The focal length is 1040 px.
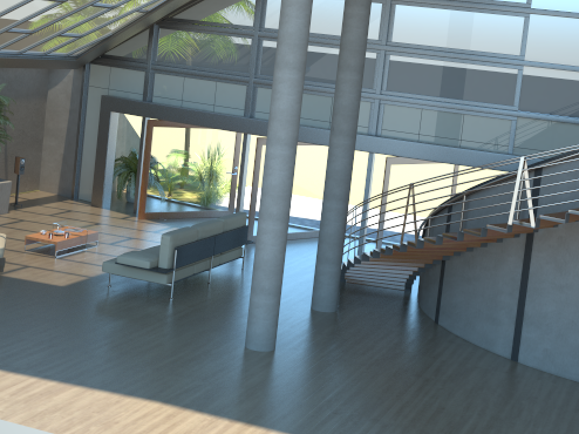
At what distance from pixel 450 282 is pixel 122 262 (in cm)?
463

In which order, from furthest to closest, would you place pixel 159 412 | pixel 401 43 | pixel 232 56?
1. pixel 232 56
2. pixel 401 43
3. pixel 159 412

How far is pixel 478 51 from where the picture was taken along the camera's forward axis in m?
17.8

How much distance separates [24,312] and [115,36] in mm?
8075

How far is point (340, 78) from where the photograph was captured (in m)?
14.6

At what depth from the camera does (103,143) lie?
2113cm

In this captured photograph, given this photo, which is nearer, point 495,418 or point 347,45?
point 495,418

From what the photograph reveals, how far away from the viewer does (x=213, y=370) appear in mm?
12066

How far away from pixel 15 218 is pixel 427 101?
7.82 m

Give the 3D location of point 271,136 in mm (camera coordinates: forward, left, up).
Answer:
(12539, 218, 971)

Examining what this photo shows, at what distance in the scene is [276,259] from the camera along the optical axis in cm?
1275

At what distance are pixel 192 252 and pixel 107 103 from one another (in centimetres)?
673

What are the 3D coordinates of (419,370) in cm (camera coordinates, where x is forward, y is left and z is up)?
(1283, -158, -186)

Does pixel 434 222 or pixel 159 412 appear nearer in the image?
pixel 159 412

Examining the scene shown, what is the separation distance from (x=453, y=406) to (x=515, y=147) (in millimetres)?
7302

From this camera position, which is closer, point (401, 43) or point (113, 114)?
point (401, 43)

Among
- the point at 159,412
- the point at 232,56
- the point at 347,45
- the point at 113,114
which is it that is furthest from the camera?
the point at 113,114

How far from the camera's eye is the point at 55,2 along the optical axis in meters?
16.9

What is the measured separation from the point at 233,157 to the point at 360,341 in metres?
8.64

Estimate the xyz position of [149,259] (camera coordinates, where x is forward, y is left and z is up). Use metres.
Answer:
(14.75, 1.96, -0.59)

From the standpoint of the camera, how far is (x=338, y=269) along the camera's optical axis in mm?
15027

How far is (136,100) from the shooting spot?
20.7 m

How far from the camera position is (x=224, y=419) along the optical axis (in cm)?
1060
